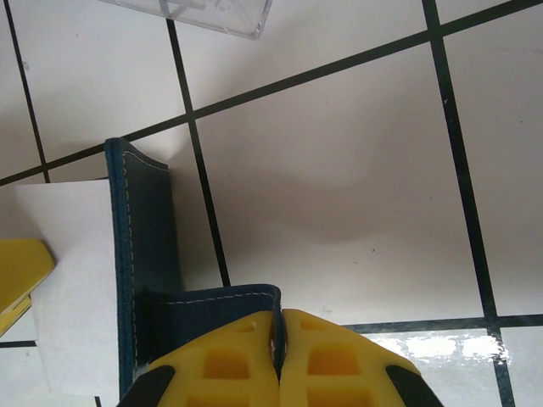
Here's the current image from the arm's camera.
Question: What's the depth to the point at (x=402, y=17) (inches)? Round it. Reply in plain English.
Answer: The point at (x=402, y=17) sits 5 in from the camera.

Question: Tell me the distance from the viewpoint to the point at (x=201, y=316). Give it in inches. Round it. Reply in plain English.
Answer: Along the camera's viewing axis, the point at (x=201, y=316) is 4 in out.

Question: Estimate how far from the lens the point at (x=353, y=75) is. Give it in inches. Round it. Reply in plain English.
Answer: Looking through the camera, the point at (x=353, y=75) is about 5 in away.

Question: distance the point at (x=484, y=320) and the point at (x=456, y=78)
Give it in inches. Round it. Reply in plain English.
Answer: A string stretched from the point at (x=484, y=320) to the point at (x=456, y=78) would measure 3 in.

